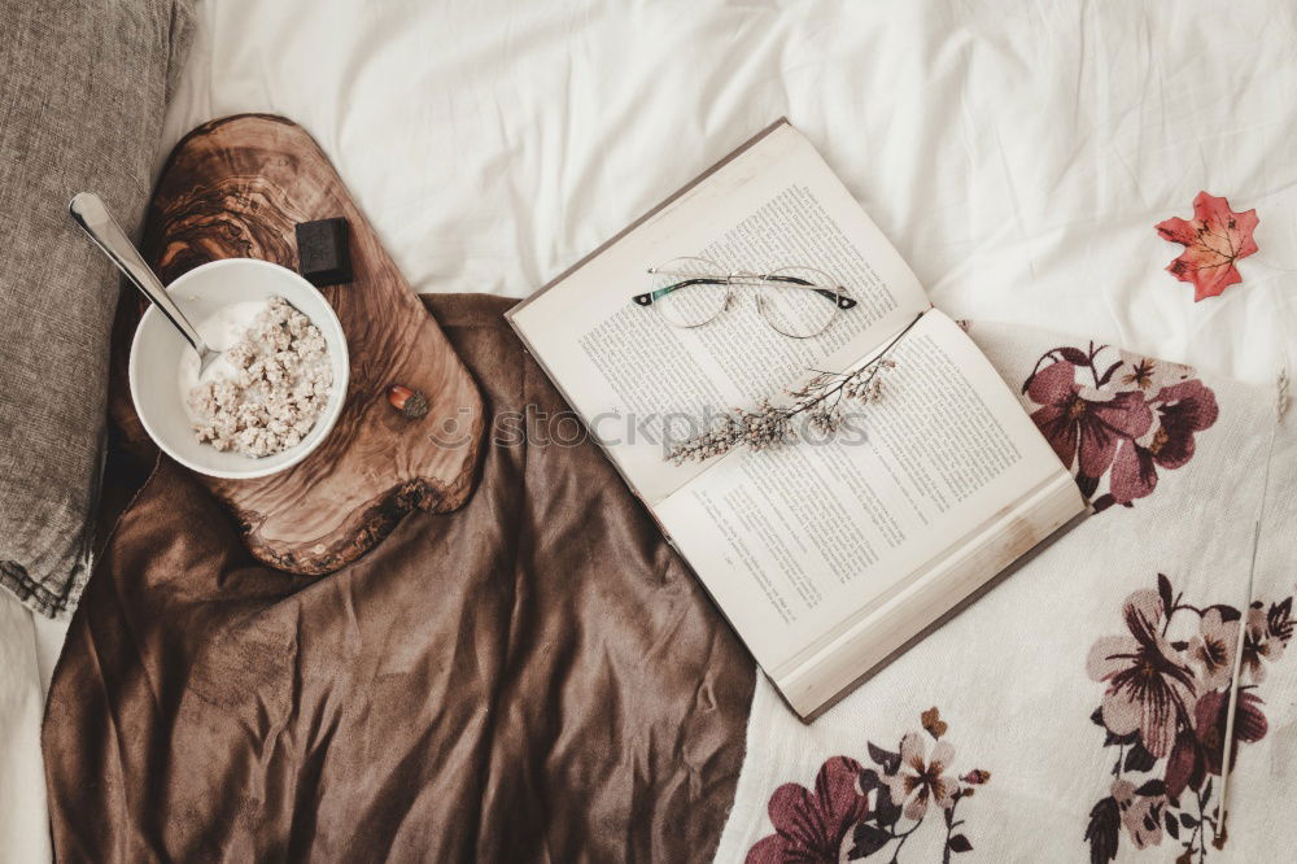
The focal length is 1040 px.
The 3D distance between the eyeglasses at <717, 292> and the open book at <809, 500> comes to 141 millimeters.
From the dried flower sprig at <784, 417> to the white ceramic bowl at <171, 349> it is 369 millimeters.
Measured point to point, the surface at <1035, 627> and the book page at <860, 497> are 132 millimeters apart.
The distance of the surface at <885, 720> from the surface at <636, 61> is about 442 millimeters.
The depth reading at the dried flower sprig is 632 millimeters.
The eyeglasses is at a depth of 652 millimeters.
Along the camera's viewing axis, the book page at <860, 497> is 630 millimeters out.
